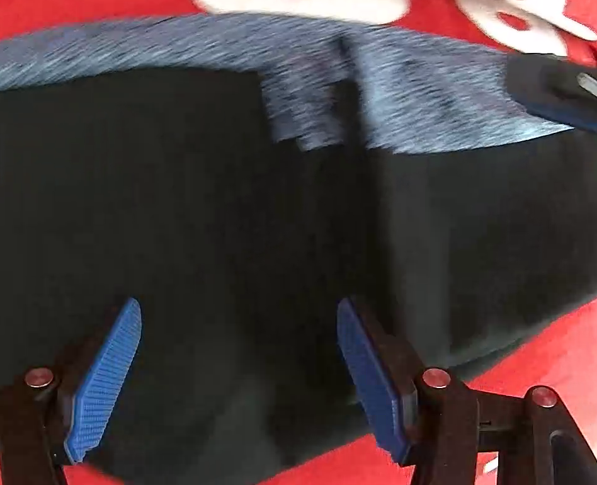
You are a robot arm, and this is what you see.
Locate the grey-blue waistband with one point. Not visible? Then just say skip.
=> (120, 53)
